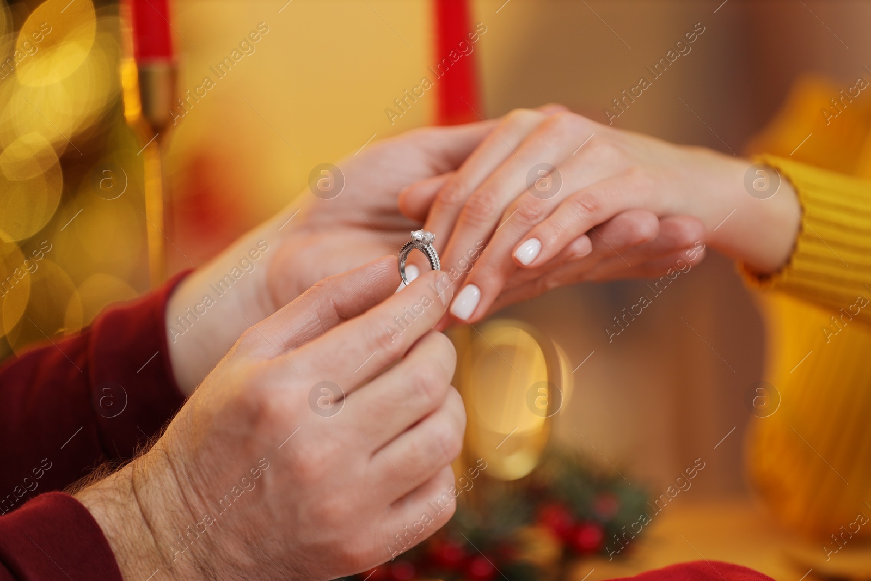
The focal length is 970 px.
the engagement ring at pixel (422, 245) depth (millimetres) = 369
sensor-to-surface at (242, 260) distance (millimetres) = 498
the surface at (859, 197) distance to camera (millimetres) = 497
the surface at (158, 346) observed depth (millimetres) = 452
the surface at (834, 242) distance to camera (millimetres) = 484
